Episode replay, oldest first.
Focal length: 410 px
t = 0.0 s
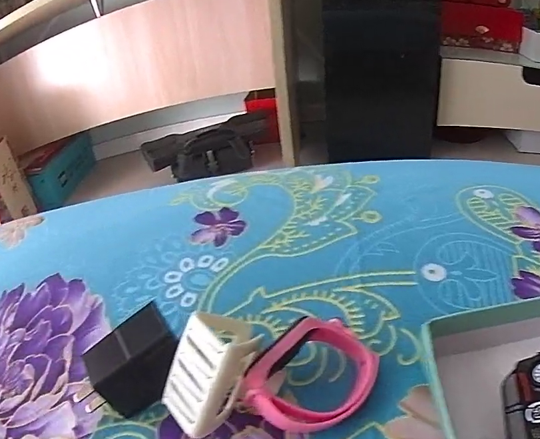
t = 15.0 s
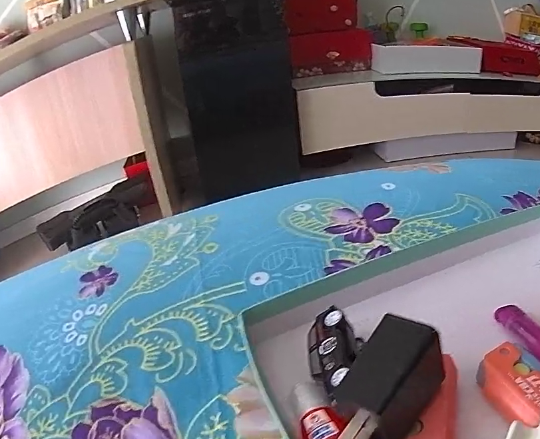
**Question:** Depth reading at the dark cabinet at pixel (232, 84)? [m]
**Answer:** Approx. 1.186 m

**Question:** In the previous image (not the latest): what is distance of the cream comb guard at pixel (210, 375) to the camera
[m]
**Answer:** Approx. 0.159 m

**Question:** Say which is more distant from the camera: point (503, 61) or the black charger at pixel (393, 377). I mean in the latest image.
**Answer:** Point (503, 61)

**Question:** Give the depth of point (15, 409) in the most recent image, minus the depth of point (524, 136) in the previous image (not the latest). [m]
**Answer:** -0.964 m

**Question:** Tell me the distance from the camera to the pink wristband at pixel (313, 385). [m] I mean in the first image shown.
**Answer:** Approx. 0.192 m

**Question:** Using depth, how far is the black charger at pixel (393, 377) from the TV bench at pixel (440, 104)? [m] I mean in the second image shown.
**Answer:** Approx. 1.407 m

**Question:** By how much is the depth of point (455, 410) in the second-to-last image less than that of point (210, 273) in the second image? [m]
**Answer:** 0.174 m

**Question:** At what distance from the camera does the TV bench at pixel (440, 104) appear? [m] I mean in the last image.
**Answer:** Approx. 1.355 m

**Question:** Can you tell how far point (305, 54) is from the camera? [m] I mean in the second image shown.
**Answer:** Approx. 1.378 m

